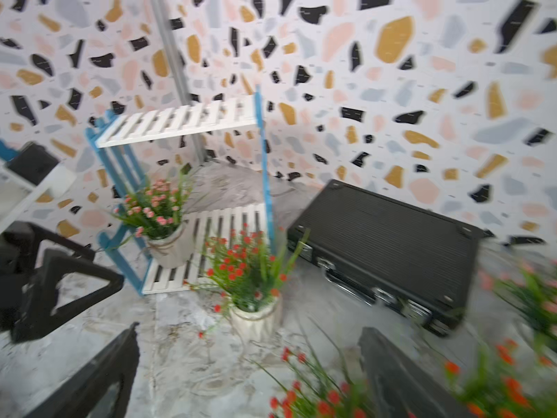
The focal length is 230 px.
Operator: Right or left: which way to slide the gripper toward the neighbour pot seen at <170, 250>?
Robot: left
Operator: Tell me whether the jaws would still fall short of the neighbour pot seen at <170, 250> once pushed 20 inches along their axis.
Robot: No
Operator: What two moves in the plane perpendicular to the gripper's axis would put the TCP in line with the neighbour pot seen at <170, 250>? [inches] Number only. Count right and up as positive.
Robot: (-6.6, -7.8)
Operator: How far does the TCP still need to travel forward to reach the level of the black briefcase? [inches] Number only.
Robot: 11.0
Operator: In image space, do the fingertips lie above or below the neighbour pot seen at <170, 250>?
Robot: Below
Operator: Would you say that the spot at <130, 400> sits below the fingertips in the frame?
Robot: Yes
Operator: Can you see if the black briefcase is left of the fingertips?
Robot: No
